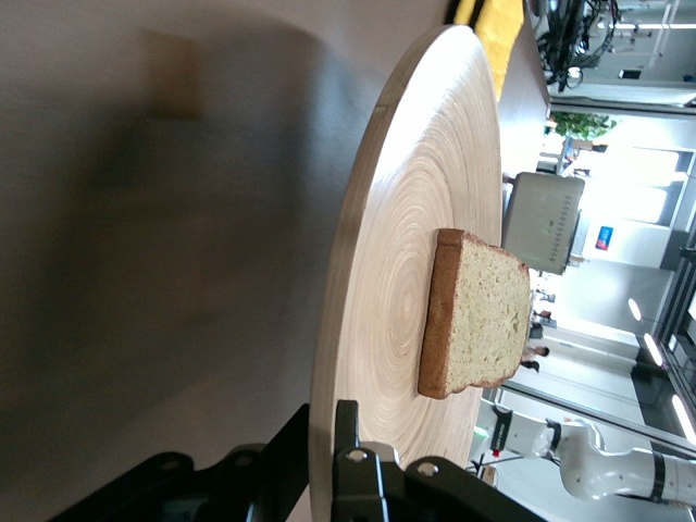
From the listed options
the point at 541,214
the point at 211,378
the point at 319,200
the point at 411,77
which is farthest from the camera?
the point at 541,214

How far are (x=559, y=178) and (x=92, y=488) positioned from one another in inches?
43.35

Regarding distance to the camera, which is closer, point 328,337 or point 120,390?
point 328,337

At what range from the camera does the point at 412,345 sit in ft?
0.846

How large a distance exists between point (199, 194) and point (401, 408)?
0.165m

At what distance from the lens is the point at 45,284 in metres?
0.137

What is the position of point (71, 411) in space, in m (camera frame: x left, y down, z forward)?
(0.104, 0.054, 0.155)

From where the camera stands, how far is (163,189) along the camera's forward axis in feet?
0.555

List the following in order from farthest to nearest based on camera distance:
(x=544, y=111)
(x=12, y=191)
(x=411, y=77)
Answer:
(x=544, y=111) > (x=411, y=77) > (x=12, y=191)

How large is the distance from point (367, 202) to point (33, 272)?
0.109m

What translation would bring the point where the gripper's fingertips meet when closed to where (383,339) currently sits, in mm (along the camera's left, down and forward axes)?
(-27, -24, 52)

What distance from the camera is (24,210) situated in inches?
4.99

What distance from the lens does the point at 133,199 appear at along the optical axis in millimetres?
159

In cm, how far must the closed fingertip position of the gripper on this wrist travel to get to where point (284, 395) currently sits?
13.7

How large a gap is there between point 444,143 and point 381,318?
4.41 inches

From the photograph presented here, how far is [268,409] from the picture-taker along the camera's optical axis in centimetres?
27.8

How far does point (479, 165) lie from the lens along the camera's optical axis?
0.301 m

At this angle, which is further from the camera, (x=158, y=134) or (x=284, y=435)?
(x=158, y=134)

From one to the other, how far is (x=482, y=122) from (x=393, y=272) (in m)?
0.131

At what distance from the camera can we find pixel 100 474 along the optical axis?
172 millimetres

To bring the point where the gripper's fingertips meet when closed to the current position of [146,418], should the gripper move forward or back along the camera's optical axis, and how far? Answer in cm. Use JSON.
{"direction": "forward", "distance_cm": 2.3}

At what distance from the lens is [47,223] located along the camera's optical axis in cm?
13.4

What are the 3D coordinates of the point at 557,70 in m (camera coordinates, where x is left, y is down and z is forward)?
(-0.659, -0.626, 1.336)

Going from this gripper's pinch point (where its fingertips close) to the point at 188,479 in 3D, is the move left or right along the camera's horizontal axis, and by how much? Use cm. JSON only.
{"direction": "left", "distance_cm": 3.1}

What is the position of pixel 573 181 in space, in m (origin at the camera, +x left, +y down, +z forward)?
(-0.537, -0.205, 1.012)

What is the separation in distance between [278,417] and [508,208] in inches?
37.30

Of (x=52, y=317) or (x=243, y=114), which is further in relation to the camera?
(x=243, y=114)
